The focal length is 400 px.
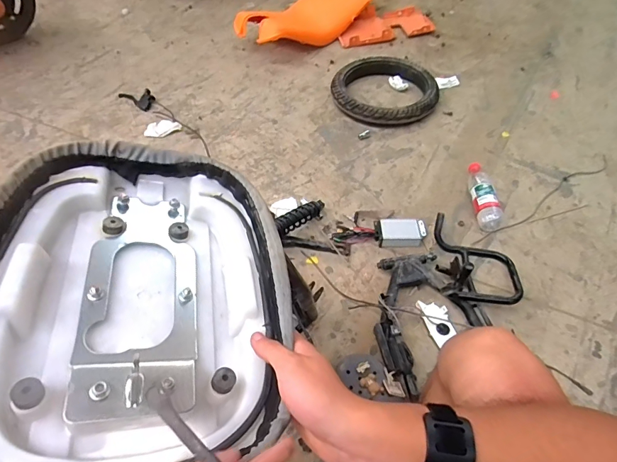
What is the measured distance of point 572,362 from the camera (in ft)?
2.690

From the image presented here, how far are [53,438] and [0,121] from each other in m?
1.417

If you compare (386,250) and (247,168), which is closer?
(386,250)

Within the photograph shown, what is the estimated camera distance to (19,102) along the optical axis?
4.487 feet

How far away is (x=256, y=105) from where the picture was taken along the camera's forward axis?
1.337 meters

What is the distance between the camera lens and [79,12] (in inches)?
68.66

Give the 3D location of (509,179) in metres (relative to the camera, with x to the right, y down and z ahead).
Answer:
(0.555, -0.142, 1.091)

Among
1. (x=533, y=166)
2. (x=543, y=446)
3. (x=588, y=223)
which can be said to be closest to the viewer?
(x=543, y=446)

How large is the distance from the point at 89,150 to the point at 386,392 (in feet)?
2.052

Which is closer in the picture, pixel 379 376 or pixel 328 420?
pixel 328 420

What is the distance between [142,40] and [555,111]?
4.973 feet

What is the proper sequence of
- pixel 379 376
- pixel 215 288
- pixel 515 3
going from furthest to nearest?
1. pixel 515 3
2. pixel 379 376
3. pixel 215 288

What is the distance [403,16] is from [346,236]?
1041 mm

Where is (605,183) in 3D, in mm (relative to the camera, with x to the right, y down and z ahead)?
(782, -124, 1042)

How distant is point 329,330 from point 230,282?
0.493 metres

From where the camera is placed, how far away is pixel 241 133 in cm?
126.5

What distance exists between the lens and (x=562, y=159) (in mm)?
1103

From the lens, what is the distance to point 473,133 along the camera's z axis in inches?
47.67

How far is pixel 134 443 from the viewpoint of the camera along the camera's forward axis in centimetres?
31.5

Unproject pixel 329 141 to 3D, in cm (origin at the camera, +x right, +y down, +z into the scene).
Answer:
(6.5, -28.0, 123.2)

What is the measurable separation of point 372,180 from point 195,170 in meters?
0.729

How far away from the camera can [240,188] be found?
48.5cm

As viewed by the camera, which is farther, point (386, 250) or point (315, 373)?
point (386, 250)
